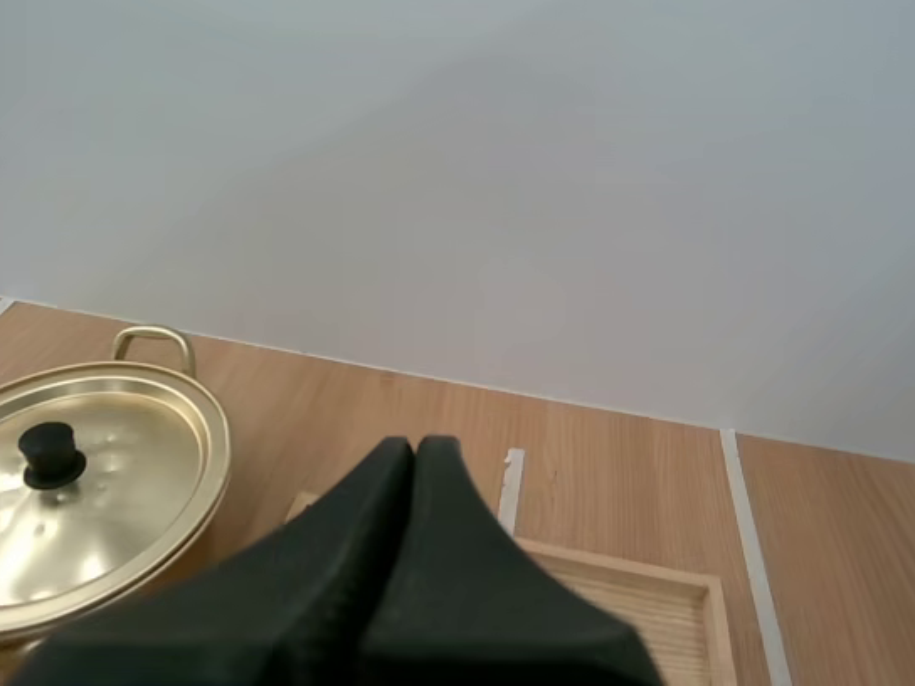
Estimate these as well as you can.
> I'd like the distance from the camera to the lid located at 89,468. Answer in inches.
13.4 inches.
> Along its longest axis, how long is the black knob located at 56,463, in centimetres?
3.3 centimetres.
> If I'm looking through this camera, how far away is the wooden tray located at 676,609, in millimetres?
380 millimetres.
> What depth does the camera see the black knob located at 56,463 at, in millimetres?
322 millimetres.
